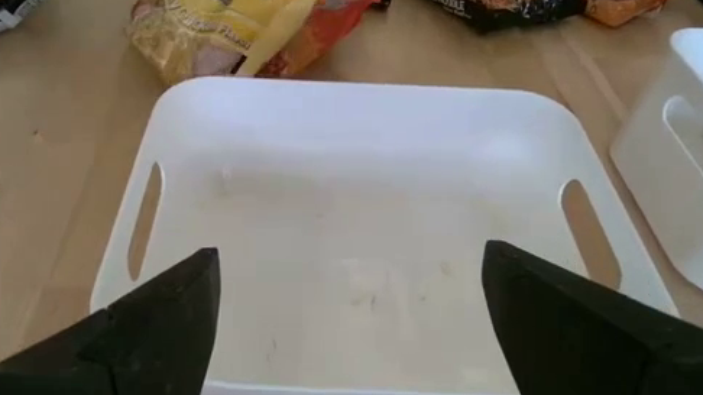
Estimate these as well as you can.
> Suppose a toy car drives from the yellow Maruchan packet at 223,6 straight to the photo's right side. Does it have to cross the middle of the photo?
yes
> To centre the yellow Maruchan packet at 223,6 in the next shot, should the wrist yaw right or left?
left
